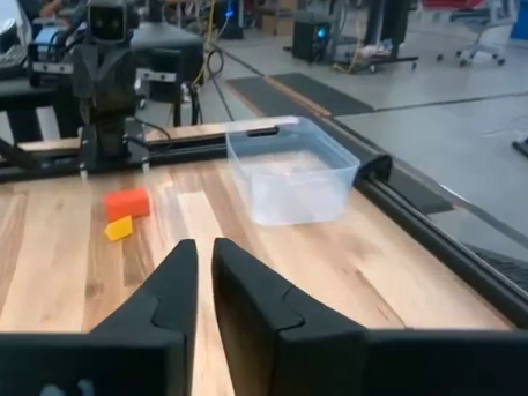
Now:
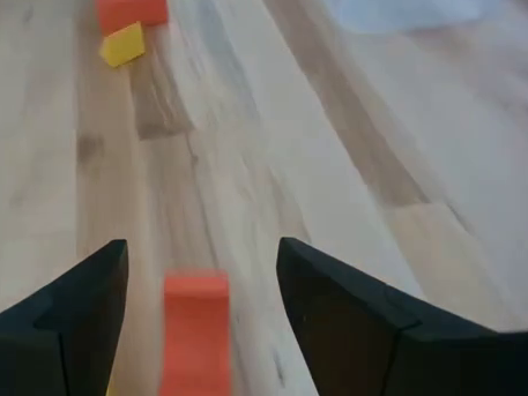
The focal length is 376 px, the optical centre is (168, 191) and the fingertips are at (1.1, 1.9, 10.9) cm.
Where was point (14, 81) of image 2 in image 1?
[48, 247]
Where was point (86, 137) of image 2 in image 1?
[92, 283]
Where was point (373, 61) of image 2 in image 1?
[271, 242]
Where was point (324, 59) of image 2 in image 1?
[242, 240]
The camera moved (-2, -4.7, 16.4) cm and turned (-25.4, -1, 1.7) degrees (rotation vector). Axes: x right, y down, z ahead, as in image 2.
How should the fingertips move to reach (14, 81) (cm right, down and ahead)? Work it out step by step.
In image 1: (48, 247)
Lens distortion: small
Without the rotation = (48, 247) rotated by (25.4, 1, -1.7) degrees = (51, 80)
Disparity in x = 51 - 14 = 37 px
Pixels from centre = 51 - 168 = -117 px
Depth = (focal length · move right - pixels from centre · move ahead) / disparity = (376 · (-2) - (-117) · 16.4) / 37 = (-752 - (-1918.8)) / 37 = 1166.8 / 37 = 31.5 cm
Right of the camera ≈ -13.1 cm
Down from the camera ≈ -9.4 cm
From the fingertips = (right, down, depth) - fingertips = (-13.1, -9.4, 31.5) - (1.1, 1.9, 10.9) = (-14.2, -11.3, 20.6) cm
Between the fingers? no
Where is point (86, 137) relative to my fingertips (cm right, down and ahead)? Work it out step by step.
In image 1: (92, 283)
Lens distortion: small
Without the rotation = (92, 283) rotated by (25.4, 1, -1.7) degrees = (100, 116)
Disparity in y = 116 - 137 = -21 px
Pixels from centre = 116 - 191 = -75 px
Depth = (focal length · move down - pixels from centre · move ahead) / disparity = (376 · (-4.7) - (-75) · 16.4) / (-21) = (-1767.2 - (-1230)) / (-21) = -537.2 / (-21) = 25.6 cm
Right of the camera = (x - centre x) · depth / focal length = (86 - 168) · 25.6 / 376 = -5.6 cm
Down from the camera = (y - centre y) · depth / focal length = (137 - 191) · 25.6 / 376 = -3.7 cm
From the fingertips = (right, down, depth) - fingertips = (-5.6, -3.7, 25.6) - (1.1, 1.9, 10.9) = (-6.7, -5.6, 14.7) cm
Between the fingers? no
